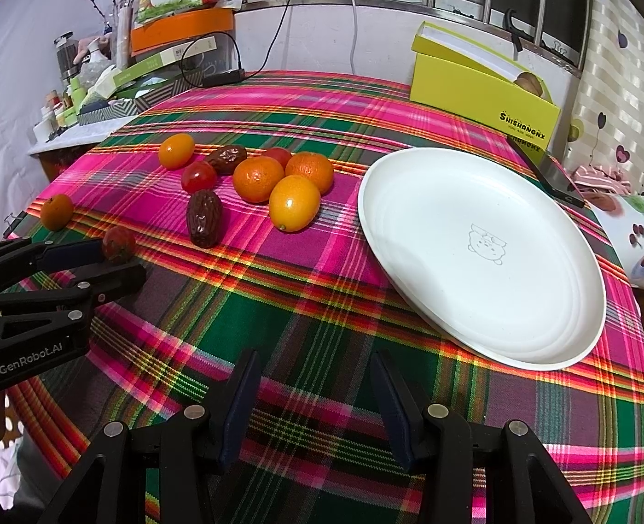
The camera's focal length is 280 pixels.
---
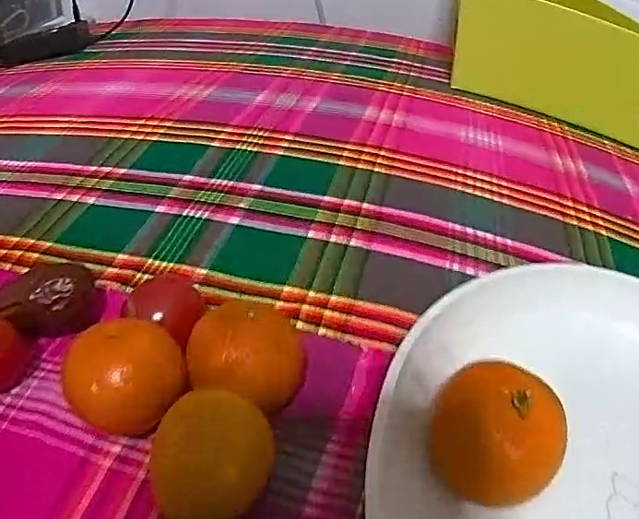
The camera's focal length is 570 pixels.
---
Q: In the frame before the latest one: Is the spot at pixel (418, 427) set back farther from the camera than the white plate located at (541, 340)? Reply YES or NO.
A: NO
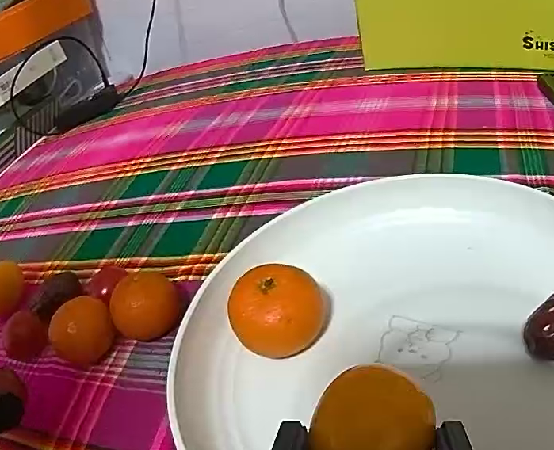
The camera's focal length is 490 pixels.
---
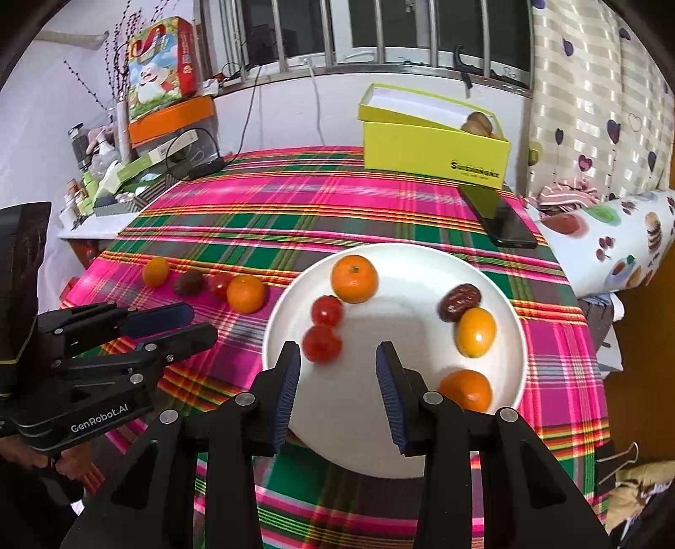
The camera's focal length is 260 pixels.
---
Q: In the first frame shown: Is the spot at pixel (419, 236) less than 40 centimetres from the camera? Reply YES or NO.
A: YES
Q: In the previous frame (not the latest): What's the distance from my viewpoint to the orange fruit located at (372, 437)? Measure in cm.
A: 10.2
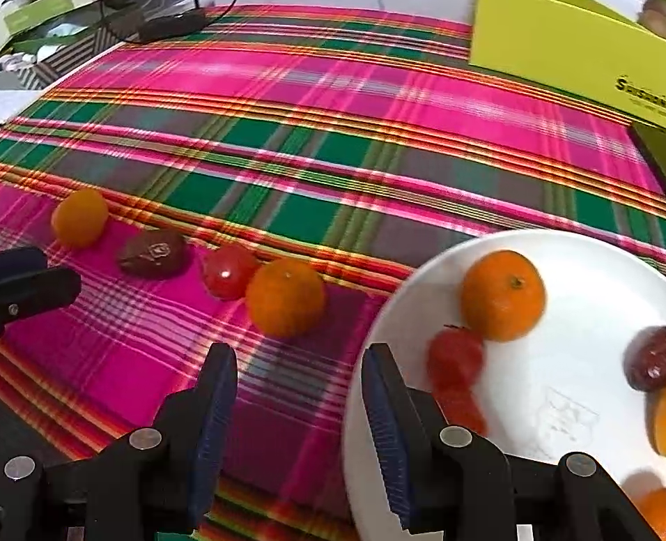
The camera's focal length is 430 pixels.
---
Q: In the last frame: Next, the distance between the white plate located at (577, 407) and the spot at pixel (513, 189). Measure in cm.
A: 15.3
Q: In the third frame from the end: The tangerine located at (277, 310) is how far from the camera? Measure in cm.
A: 18.8
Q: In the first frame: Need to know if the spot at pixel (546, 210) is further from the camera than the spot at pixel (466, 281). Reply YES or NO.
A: YES
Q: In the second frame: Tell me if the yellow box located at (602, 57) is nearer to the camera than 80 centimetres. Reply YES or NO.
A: YES
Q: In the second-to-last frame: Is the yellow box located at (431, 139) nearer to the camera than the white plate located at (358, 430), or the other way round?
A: white plate
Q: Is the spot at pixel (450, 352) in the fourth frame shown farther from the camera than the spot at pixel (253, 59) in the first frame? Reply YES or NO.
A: NO
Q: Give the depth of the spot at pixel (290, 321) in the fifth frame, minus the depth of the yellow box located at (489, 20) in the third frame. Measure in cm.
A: -23.0
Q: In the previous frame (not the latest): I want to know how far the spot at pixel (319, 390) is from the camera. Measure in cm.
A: 17.1
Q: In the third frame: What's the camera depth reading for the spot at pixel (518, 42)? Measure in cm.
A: 40.9
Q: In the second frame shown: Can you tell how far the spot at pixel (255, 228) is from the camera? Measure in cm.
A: 25.4
